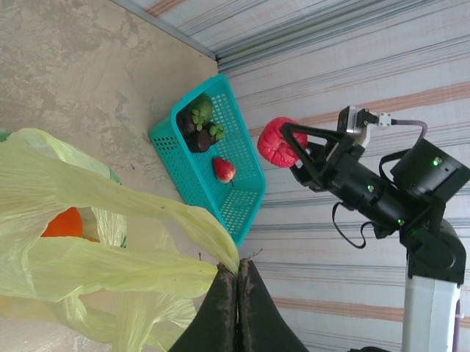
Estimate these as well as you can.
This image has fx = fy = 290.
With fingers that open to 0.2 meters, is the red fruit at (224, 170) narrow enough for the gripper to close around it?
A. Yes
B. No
A

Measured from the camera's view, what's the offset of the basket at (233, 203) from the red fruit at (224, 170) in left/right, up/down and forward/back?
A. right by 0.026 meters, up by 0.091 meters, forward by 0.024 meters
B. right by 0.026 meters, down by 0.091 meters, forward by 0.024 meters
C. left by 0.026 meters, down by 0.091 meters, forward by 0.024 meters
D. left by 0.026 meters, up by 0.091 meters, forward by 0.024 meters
B

